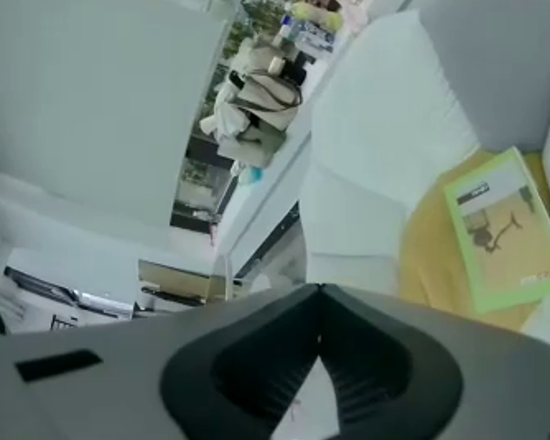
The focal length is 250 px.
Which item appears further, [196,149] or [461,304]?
[196,149]

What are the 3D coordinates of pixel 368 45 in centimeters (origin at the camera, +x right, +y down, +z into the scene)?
(19.5, -38.2, 43.2)

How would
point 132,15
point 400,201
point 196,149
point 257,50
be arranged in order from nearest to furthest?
point 400,201
point 132,15
point 257,50
point 196,149

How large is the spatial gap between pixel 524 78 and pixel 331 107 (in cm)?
45.3

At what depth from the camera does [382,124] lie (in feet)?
1.644

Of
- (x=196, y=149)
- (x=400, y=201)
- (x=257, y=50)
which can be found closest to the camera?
(x=400, y=201)

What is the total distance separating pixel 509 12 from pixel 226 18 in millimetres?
972

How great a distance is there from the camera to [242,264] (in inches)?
88.33

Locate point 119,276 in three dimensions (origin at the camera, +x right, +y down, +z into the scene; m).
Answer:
(-1.684, 0.646, 2.620)

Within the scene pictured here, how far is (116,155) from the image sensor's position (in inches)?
56.12

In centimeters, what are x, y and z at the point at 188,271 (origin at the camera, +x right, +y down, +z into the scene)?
(-81.9, 49.2, 240.8)

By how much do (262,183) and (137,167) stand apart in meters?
0.849

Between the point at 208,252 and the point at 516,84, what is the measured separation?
2.269 meters

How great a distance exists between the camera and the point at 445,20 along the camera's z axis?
10.71 inches

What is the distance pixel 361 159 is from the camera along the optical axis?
1.944 ft

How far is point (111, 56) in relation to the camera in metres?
0.904

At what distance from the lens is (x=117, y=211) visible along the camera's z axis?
1958mm

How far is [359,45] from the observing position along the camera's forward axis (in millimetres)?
450

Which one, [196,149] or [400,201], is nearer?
[400,201]

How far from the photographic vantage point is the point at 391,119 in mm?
480

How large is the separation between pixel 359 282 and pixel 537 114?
54.5 centimetres

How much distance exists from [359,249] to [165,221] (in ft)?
5.910

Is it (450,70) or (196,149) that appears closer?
(450,70)
